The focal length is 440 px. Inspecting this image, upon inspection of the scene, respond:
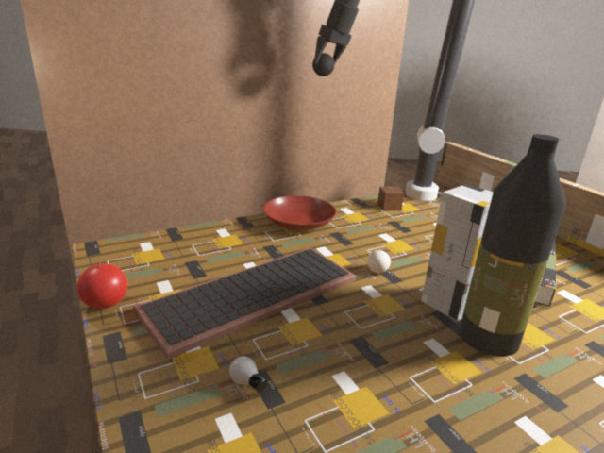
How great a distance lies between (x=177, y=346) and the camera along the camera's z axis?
60.8 cm

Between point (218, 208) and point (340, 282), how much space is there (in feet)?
2.102

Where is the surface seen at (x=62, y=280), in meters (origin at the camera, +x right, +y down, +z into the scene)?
(-0.992, 0.225, 1.834)

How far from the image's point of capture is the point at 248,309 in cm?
69.3

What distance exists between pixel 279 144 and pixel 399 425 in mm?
956

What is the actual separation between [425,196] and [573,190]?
0.338 meters

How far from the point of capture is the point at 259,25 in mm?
1161

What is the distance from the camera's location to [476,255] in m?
0.668

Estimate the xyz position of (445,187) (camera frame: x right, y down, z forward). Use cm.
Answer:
(42.4, -11.5, 130.3)

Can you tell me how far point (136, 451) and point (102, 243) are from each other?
520mm

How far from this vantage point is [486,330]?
0.632m

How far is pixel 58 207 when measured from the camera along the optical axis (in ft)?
8.207

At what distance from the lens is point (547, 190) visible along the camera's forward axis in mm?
544

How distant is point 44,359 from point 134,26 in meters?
1.069

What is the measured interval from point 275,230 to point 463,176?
1.950 ft

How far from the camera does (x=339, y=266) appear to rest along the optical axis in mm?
826

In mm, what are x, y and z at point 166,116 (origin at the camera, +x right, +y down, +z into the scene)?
(-349, -284, 1141)

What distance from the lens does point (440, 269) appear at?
0.713 metres

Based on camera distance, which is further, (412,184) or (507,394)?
(412,184)

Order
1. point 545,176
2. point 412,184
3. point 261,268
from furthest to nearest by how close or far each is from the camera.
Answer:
point 412,184 → point 261,268 → point 545,176

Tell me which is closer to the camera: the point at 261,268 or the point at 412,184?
the point at 261,268

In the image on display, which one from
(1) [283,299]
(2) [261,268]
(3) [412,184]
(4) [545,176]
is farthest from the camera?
(3) [412,184]

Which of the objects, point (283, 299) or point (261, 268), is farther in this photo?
point (261, 268)
